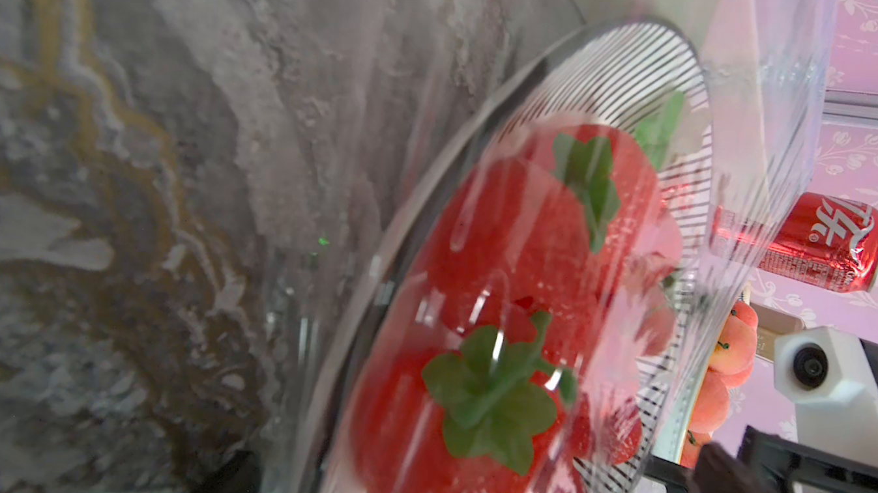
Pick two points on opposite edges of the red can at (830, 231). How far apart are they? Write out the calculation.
Actual size: about 6.3 cm
Opposite edges: (814, 284), (840, 198)
Size in pixels = sqrt((840 - 814)^2 + (284 - 198)^2) = 90 px
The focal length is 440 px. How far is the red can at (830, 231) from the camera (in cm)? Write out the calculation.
Depth = focal length * actual size / size in pixels = 440 * 6.3 / 90 = 30.8 cm
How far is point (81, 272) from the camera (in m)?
0.07
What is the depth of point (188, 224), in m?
0.08
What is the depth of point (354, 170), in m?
0.10
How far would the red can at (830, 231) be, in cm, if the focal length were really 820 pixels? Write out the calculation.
Depth = focal length * actual size / size in pixels = 820 * 6.3 / 90 = 57.4 cm
